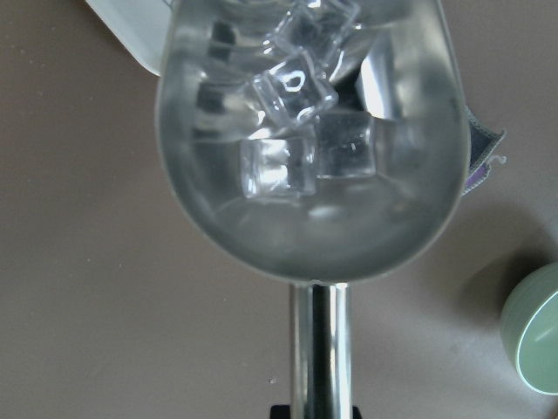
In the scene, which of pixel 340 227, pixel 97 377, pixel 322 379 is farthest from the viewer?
pixel 97 377

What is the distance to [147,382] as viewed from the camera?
353mm

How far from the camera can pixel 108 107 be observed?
0.273 metres

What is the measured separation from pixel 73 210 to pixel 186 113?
0.592ft

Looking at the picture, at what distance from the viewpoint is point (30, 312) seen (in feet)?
1.024

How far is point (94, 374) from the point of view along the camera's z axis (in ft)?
1.117

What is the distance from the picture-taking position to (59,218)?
0.958 feet

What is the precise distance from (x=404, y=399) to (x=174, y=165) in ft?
1.239

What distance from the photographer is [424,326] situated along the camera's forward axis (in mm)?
389

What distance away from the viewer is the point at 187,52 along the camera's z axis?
15.8cm

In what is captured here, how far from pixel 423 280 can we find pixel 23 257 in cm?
33.0

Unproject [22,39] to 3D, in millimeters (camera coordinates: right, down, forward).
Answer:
(-161, -105, 251)

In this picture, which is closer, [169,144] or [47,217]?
[169,144]

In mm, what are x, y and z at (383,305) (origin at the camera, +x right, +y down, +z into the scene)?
(95, 89, 371)

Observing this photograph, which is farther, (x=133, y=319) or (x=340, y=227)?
(x=133, y=319)

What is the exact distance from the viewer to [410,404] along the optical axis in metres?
0.422

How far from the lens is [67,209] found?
11.44 inches

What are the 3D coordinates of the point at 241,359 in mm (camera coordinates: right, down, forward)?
(-35, 136, 363)

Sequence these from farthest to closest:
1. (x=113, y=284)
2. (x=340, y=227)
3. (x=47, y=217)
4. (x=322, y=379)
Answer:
1. (x=113, y=284)
2. (x=47, y=217)
3. (x=340, y=227)
4. (x=322, y=379)

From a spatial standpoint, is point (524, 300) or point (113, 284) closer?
point (113, 284)

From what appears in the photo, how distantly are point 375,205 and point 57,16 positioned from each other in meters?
0.233

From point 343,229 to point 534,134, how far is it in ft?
0.932

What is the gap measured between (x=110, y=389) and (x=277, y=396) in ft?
0.496
